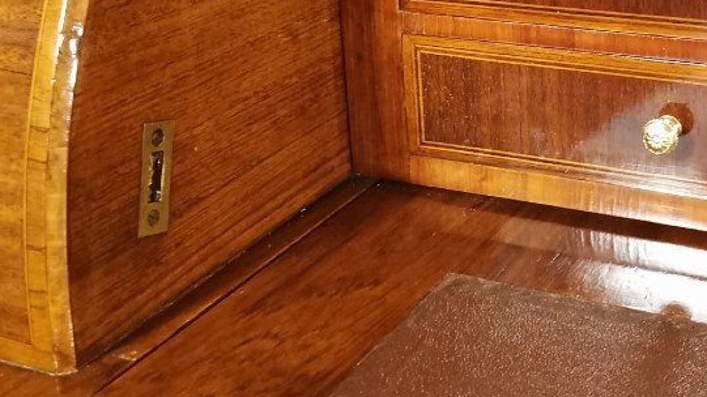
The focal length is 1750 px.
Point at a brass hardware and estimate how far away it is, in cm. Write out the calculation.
Pixel: (154, 178)
Edges: (150, 234), (157, 122)
Apparent size = sqrt((157 - 150)^2 + (234 - 122)^2) = 112 px
Physical size ≈ 4.0 cm
Distance = focal length * physical size / apparent size = 1750 * 4.0 / 112 = 62.5 cm
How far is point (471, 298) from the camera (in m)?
0.639
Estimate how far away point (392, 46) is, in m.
0.721
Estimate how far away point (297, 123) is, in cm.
70.4
